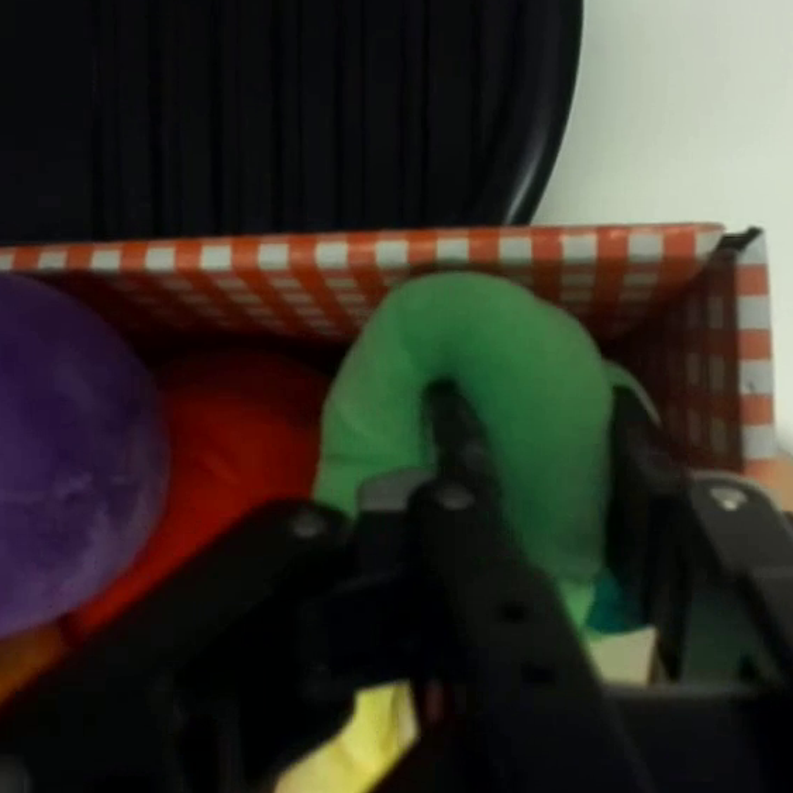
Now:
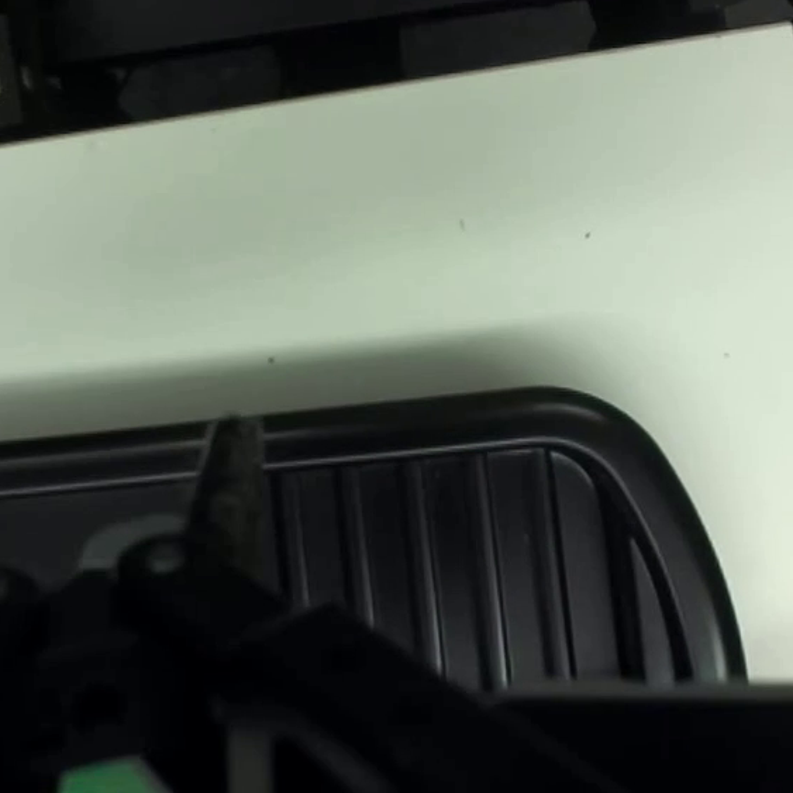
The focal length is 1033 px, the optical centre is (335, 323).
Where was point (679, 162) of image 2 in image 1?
out of view
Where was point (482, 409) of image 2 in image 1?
out of view
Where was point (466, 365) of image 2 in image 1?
out of view
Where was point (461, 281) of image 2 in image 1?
out of view
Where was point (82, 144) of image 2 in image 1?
out of view
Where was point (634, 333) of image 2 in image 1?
out of view
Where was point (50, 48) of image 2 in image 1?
out of view
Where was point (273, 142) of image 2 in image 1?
out of view
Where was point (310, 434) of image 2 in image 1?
out of view
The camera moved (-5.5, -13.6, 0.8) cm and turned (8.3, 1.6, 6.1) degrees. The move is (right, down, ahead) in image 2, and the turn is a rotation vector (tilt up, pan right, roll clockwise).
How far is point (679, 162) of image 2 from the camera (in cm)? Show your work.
Same point in image 1: out of view, so can't triangulate
Depth by eye ≈ 28.7 cm
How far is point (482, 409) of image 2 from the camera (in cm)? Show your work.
Same point in image 1: out of view, so can't triangulate
Depth by eye ≈ 26.2 cm
